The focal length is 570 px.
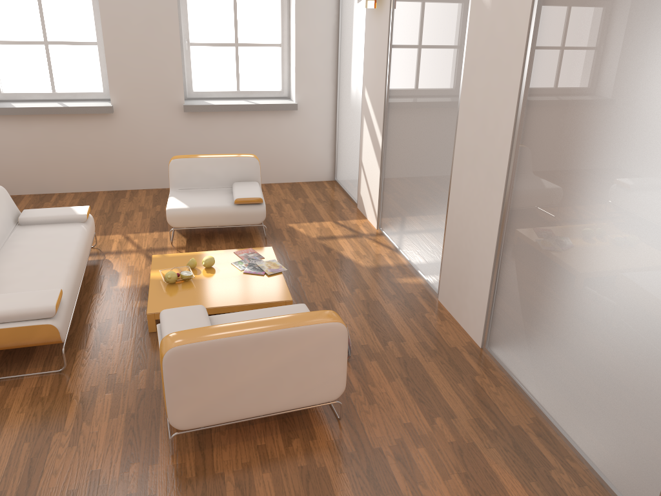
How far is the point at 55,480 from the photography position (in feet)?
8.86

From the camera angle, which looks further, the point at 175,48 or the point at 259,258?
the point at 175,48

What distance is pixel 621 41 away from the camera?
245cm

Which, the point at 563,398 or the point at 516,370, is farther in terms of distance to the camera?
the point at 516,370

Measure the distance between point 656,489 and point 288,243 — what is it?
3.66 m

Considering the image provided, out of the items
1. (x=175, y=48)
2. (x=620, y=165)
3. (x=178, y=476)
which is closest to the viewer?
(x=620, y=165)

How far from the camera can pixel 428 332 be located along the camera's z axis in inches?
158

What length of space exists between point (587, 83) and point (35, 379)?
11.2 ft

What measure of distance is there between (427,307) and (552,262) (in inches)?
56.7

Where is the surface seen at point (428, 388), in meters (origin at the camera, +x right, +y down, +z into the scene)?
(0.59, 0.84, 3.42)

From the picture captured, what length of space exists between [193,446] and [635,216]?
2.36m

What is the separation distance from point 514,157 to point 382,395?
1575mm

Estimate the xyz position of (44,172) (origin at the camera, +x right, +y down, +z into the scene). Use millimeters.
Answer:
(-3286, -871, 6571)

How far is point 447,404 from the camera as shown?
10.8 feet

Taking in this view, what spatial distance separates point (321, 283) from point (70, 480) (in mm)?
2433

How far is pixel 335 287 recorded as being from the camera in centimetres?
462

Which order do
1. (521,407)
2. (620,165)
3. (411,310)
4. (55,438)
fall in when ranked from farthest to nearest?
1. (411,310)
2. (521,407)
3. (55,438)
4. (620,165)

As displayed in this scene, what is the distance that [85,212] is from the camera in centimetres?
489

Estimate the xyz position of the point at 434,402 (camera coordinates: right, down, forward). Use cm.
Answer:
(60, 89, 330)

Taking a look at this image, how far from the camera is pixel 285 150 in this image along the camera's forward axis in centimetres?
715

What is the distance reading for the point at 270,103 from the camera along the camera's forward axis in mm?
6824

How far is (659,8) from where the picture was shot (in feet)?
7.36

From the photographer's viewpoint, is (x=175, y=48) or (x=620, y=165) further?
(x=175, y=48)
